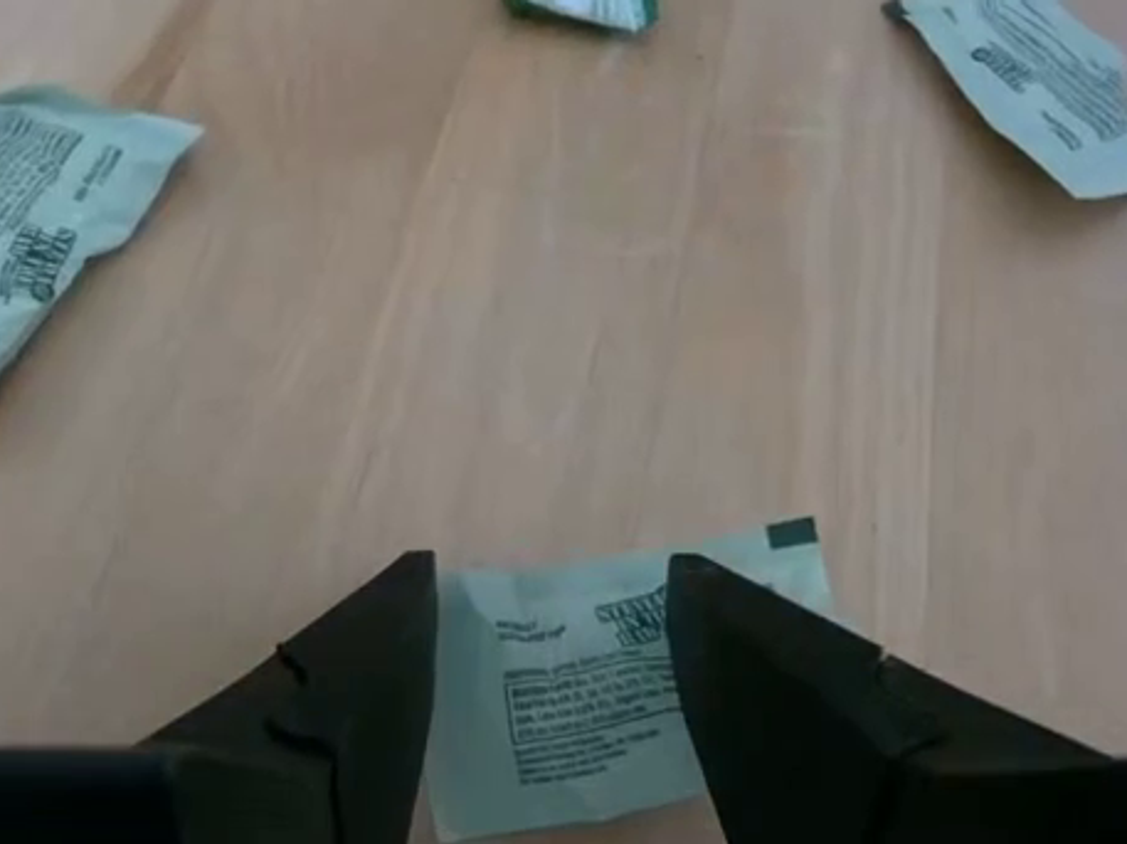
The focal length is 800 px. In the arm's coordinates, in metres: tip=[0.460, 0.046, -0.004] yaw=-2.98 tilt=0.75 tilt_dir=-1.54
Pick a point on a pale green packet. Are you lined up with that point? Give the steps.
Pale green packet: at (35, 186)
Spot straight below the gripper: (546, 586)
Gap right in the image ≈ -0.078 m
Gap up in the image ≈ 0.058 m
Image right, in the arm's axes = (cos(yaw), sin(yaw)) = (cos(-2.98), sin(-2.98)) = (-0.987, -0.161)
Image up, in the arm's axes = (-sin(yaw), cos(yaw)) = (0.161, -0.987)
Move = gap right × image right + gap up × image up = -0.078 × (-0.987, -0.161) + 0.058 × (0.161, -0.987) = (0.086, -0.045) m
New position = tip + move = (0.460, 0.046) + (0.086, -0.045) = (0.546, 0.001) m
Distance to move = √(0.086² + (-0.045)²) = 0.097 m
Lined up (within 0.02 m)? 0.097 ≥ 0.02, so no
